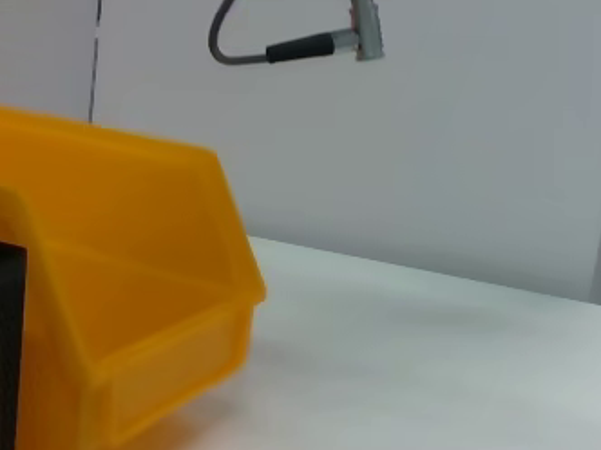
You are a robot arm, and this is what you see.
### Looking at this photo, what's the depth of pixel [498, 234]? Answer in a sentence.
From the viewpoint of this photo, pixel [498, 234] is 32.3 in away.

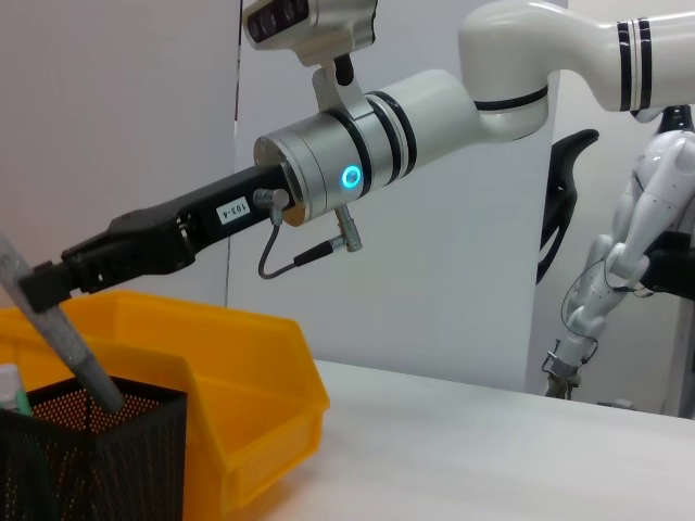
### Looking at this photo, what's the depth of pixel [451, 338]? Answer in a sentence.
From the viewpoint of this photo, pixel [451, 338] is 32.9 in away.

